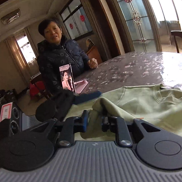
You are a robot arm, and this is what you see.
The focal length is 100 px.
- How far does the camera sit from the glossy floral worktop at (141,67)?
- 0.52m
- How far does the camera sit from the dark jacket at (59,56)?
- 0.77m
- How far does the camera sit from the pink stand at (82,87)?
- 0.58m
